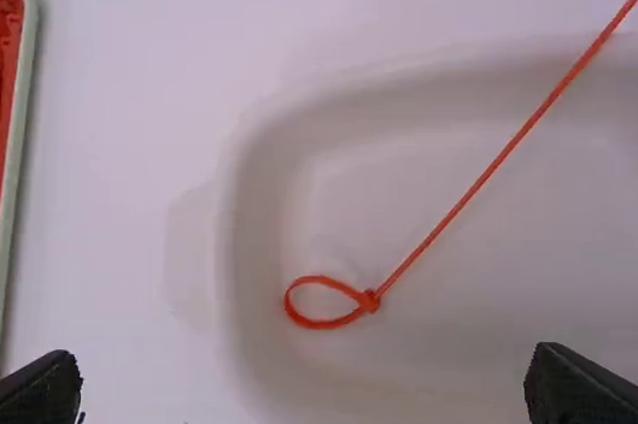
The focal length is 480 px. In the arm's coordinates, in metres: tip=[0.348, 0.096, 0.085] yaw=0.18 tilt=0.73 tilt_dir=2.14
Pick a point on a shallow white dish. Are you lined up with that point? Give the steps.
Shallow white dish: at (346, 165)
Going straight down, the gripper lands at: (395, 335)
Offset right in the picture ≈ -0.018 m
Offset up in the picture ≈ 0.078 m
Picture right, in the arm's axes = (cos(yaw), sin(yaw)) = (cos(0.18), sin(0.18)) = (0.984, 0.179)
Picture up, in the arm's axes = (-sin(yaw), cos(yaw)) = (-0.179, 0.984)
Move = offset right * picture right + offset up * picture up = -0.018 * (0.984, 0.179) + 0.078 * (-0.179, 0.984) = (-0.032, 0.074) m
New position = tip + move = (0.348, 0.096) + (-0.032, 0.074) = (0.316, 0.170) m
Distance to move = sqrt((-0.032)^2 + 0.074^2) = 0.081 m
Lined up (within 0.02 m)? 0.081 >= 0.02, so no
